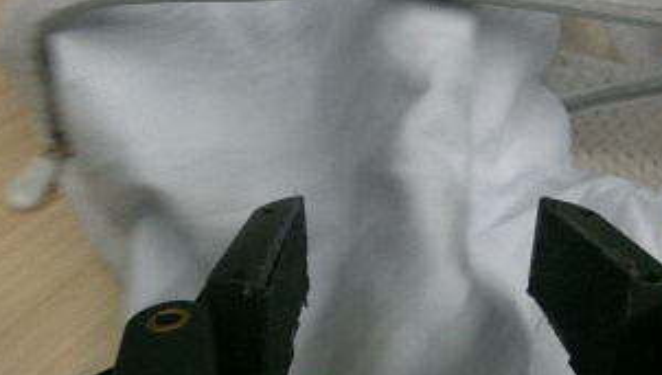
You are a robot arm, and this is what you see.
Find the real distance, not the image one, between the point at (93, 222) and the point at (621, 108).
200 mm
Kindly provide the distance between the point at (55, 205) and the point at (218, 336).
132 mm
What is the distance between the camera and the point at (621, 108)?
180 mm
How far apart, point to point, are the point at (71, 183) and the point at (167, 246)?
61 mm
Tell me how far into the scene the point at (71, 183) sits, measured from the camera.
173 mm
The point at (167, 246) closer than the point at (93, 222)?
yes
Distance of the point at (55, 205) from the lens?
175 mm
